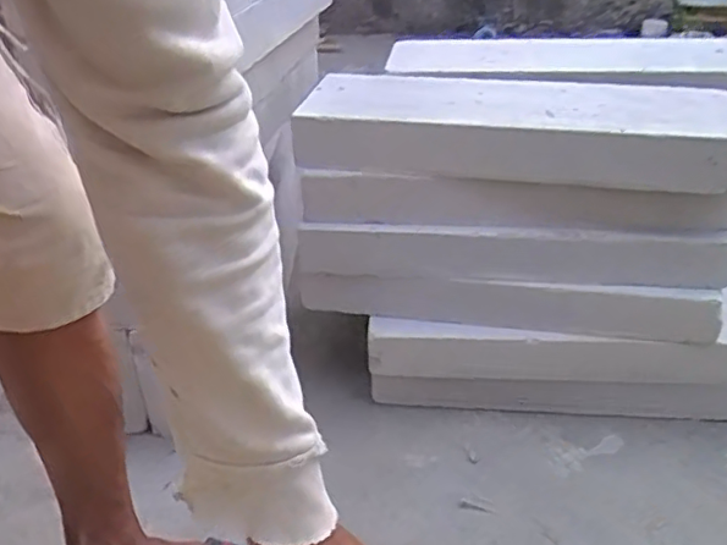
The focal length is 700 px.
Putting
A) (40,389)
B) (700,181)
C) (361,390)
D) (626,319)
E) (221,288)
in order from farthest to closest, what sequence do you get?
(361,390) → (626,319) → (700,181) → (40,389) → (221,288)

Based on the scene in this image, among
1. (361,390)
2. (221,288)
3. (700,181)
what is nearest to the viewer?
(221,288)

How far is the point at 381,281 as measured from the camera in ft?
3.355

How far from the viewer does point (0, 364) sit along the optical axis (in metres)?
0.630

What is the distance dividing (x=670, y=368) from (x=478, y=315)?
1.021 ft

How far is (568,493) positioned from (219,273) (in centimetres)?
75.2

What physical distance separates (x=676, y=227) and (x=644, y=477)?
363 mm

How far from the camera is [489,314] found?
983 mm

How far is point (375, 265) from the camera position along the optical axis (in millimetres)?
1027

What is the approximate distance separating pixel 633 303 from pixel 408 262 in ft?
1.075

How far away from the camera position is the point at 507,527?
2.981 feet

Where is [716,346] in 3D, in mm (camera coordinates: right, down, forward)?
(519, 109, 1016)

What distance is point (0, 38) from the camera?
0.523 m

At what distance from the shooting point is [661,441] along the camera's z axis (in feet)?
3.446

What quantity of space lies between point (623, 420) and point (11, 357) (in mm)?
866

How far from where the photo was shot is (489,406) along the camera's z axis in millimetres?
1071

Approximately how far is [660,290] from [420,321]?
0.343 meters

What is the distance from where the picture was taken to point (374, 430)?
105.4 cm

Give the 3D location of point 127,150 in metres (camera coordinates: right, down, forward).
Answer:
(-0.116, -0.060, 0.345)

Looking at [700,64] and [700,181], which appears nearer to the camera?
[700,181]

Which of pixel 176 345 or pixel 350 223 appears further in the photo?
pixel 350 223

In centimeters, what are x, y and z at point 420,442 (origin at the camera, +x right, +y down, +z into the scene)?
(8.6, 25.5, 103.5)

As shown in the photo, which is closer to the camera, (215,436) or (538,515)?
(215,436)
